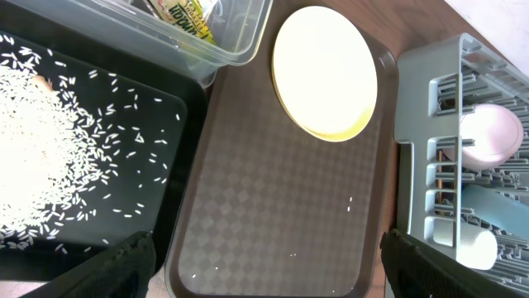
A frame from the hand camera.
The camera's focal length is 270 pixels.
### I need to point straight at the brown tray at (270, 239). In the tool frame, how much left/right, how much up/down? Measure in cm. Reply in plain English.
Move the gripper 0.5 cm to the right and 17.2 cm down.

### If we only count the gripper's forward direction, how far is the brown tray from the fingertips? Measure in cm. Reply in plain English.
That'd be 17.6 cm.

